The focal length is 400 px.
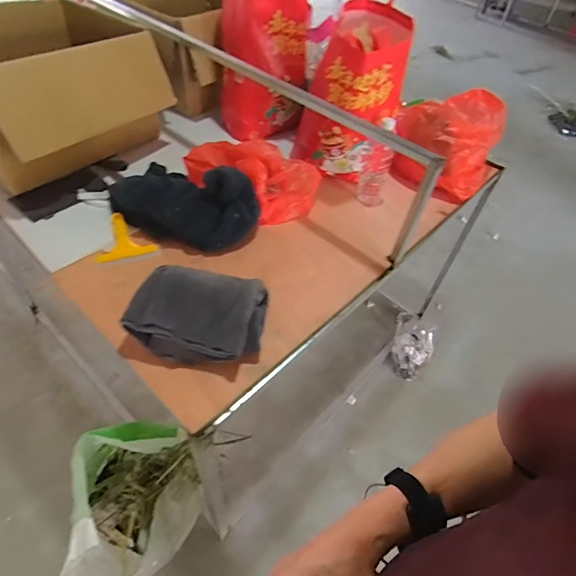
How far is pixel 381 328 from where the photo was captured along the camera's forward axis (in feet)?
6.115

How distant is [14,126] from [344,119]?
0.684 metres

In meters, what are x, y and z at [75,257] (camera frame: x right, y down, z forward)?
(-0.477, -0.068, 0.899)

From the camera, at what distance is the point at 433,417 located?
5.288 ft

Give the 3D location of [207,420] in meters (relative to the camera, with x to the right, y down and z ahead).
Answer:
(-0.134, 0.222, 0.672)

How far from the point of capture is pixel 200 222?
90.5cm

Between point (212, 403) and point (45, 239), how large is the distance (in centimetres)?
57.5

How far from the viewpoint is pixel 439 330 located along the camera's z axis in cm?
196.4

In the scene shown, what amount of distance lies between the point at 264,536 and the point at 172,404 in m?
0.812

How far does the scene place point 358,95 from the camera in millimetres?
927

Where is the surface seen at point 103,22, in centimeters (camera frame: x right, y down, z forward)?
(-53.3, -76.7, 116.0)

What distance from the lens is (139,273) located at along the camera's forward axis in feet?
2.761

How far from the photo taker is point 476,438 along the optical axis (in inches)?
16.13

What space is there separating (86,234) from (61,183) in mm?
211

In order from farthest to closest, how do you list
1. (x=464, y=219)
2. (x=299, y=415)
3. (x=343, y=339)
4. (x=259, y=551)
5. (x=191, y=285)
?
1. (x=464, y=219)
2. (x=343, y=339)
3. (x=299, y=415)
4. (x=259, y=551)
5. (x=191, y=285)

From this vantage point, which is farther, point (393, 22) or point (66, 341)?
point (66, 341)

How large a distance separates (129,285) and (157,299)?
153mm

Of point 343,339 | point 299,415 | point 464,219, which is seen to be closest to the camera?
point 299,415

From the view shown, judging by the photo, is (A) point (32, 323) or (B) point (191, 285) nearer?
(B) point (191, 285)

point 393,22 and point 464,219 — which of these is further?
point 464,219

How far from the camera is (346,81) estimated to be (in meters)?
0.913

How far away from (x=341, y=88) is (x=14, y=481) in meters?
1.583

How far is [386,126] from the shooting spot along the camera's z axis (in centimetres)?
97.1
